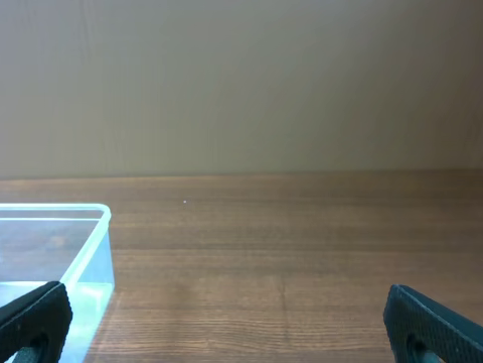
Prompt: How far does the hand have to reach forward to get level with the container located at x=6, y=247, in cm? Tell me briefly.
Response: Around 21.6 centimetres to go.

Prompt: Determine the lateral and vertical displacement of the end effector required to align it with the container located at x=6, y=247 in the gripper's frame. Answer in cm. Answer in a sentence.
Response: Move the gripper 24.2 centimetres left and 14.1 centimetres down.

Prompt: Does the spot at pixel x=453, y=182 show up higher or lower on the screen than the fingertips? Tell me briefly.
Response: In the picture, the spot at pixel x=453, y=182 appears higher than the fingertips.

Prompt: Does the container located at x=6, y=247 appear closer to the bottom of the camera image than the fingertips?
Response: No.

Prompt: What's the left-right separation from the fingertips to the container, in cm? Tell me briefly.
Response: About 24.2 centimetres left.

